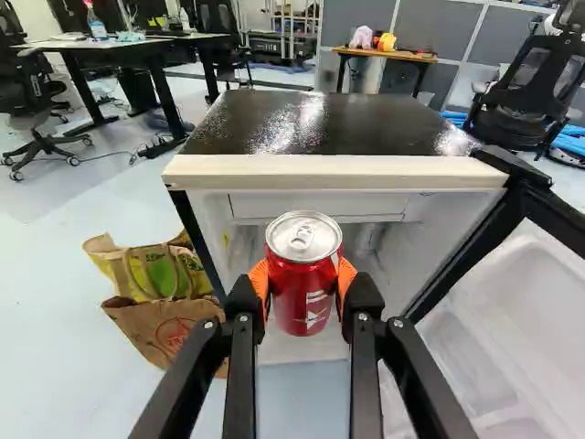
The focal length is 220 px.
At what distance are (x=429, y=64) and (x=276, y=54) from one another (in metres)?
3.877

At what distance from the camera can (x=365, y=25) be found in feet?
7.882

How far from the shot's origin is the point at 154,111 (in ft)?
9.084

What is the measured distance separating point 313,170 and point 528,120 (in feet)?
6.391

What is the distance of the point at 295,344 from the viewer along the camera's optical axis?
0.761 meters

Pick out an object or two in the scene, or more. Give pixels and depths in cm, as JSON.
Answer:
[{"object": "red can", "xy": [302, 303], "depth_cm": 18.5}]

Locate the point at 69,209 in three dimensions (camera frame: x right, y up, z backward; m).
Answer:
(-1.491, 0.122, -1.364)

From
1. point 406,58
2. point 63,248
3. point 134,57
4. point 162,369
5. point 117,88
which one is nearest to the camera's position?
point 162,369

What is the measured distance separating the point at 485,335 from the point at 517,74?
192.9 cm

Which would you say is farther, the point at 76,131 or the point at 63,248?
the point at 76,131

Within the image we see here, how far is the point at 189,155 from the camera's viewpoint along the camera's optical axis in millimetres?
281

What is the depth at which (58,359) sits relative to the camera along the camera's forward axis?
0.767 m

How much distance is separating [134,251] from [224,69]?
2.665 meters

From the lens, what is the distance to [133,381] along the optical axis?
739mm

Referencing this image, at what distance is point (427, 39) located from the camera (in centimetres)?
235.4

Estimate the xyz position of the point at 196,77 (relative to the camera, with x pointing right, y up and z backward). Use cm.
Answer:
(-198.3, 287.9, -410.3)

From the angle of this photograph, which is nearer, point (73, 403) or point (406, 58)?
point (73, 403)

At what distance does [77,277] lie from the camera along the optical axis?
1.020 m
